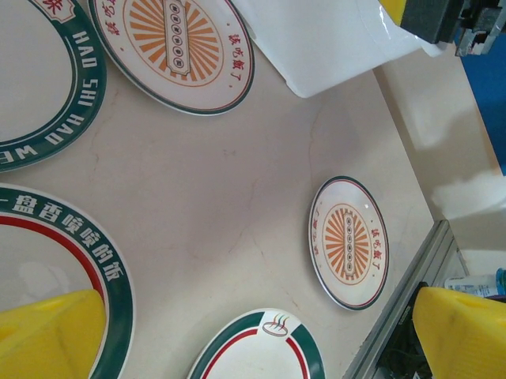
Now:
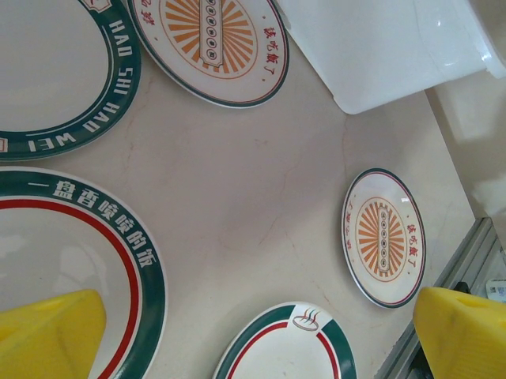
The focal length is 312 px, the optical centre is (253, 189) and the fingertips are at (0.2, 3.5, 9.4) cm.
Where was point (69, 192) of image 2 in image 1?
[30, 206]
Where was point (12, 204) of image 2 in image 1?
out of view
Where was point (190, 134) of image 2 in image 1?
[158, 143]
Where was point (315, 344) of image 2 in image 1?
[284, 349]
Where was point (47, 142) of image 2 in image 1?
[5, 155]
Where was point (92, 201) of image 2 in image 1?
[56, 215]
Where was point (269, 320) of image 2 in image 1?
[239, 328]
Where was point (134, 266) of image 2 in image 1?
[100, 280]
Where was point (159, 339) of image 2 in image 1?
[127, 352]
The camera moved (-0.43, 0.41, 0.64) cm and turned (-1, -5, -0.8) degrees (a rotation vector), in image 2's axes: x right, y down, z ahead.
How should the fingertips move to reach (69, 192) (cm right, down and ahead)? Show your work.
Match in image 1: (30, 206)
Lens distortion: small
With the camera's turn undone = (30, 206) rotated by (1, 5, 0.8) degrees = (69, 197)
Disparity in y = 197 - 192 = 5 px, too small to triangulate
Depth by eye ≈ 21.1 cm
Right of the camera ≈ -12.6 cm
Down from the camera ≈ 0.2 cm
From the fingertips = (right, down, depth) - fingertips = (-12.6, 0.2, 21.1) - (0.2, 3.5, 9.4) = (-12.8, -3.3, 11.7) cm
Between the fingers? no
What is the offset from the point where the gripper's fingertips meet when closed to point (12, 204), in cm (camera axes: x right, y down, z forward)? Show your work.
Match in image 1: out of view, so can't triangulate
Depth by eye ≈ 19.7 cm
Right of the camera ≈ -15.4 cm
Down from the camera ≈ 1.0 cm
From the fingertips = (right, down, depth) - fingertips = (-15.4, 1.0, 19.7) - (0.2, 3.5, 9.4) = (-15.6, -2.5, 10.3) cm
Between the fingers? no
